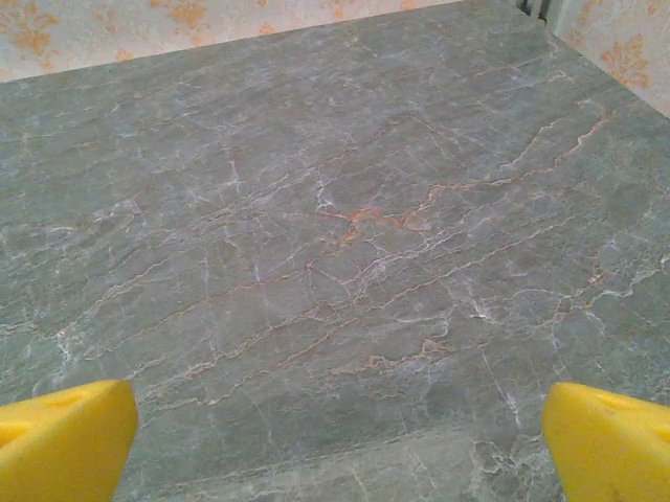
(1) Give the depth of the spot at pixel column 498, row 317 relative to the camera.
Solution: around 6.9 in
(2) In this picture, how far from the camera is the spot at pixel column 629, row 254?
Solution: around 7.5 in
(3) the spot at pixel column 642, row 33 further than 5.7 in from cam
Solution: yes
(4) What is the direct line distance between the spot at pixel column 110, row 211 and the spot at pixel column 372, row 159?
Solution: around 6.3 in
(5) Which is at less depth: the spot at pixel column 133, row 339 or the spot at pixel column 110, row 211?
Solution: the spot at pixel column 133, row 339
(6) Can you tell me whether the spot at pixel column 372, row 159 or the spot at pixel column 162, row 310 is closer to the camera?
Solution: the spot at pixel column 162, row 310
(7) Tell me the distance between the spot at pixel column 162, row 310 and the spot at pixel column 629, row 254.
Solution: around 8.7 in
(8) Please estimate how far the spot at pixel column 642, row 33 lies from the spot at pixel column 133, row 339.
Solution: around 16.7 in
